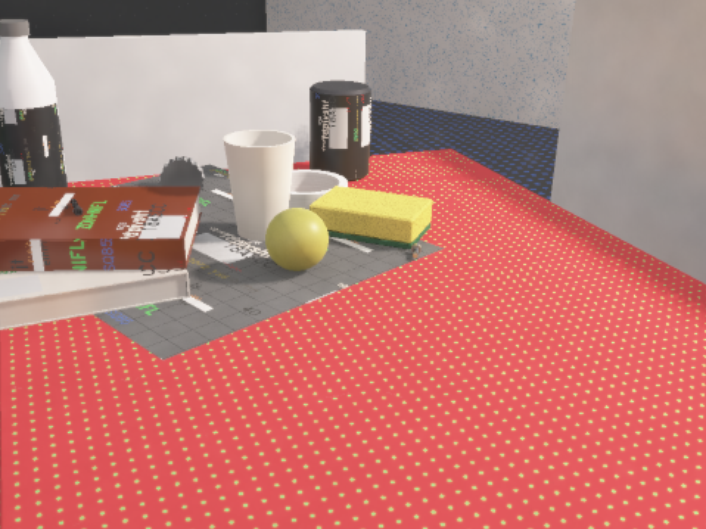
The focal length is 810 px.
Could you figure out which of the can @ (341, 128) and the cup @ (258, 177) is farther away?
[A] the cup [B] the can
[B] the can

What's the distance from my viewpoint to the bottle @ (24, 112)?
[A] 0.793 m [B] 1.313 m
[A] 0.793 m

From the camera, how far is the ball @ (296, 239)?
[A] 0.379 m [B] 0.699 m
[B] 0.699 m

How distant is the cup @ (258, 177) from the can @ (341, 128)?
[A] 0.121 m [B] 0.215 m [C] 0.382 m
[B] 0.215 m

